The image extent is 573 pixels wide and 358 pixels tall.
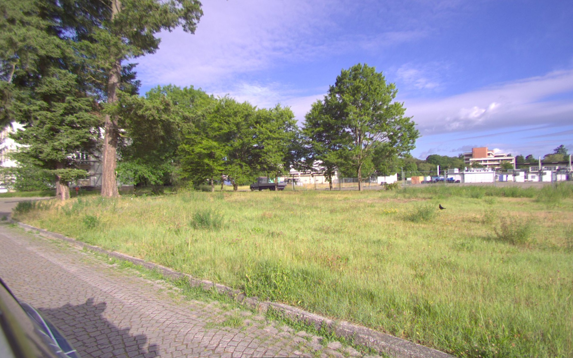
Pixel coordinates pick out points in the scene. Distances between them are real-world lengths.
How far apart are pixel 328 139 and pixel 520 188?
1555 centimetres

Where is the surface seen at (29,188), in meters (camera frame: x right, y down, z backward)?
(-34.32, 1.32, -40.39)

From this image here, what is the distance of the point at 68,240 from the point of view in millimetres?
8308

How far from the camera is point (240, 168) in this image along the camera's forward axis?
35673 mm

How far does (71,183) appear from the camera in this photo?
19.5m

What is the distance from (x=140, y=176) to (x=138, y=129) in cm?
323

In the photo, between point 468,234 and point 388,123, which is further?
point 388,123

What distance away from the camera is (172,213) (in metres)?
10.7

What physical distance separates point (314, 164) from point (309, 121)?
4262mm

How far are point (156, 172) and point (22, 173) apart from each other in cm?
3014

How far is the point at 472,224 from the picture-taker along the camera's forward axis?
345 inches

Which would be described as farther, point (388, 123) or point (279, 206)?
point (388, 123)

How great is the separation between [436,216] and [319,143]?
21.9 metres

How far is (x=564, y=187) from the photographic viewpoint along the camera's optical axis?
18.3 m

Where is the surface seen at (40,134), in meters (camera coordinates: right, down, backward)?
(-14.80, -2.57, -18.24)

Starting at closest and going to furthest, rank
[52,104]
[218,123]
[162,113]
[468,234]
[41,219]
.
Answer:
[468,234] → [41,219] → [162,113] → [52,104] → [218,123]

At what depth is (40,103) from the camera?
17.7 metres

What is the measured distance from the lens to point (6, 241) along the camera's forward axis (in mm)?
8503

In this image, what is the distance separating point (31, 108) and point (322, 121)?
2140cm

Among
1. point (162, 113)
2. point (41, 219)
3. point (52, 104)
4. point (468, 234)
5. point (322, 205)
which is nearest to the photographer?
point (468, 234)

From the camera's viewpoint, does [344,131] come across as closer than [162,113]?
No

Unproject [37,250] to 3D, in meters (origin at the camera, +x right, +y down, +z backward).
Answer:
(-5.90, 1.70, -7.19)

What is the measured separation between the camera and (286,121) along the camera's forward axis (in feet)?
109
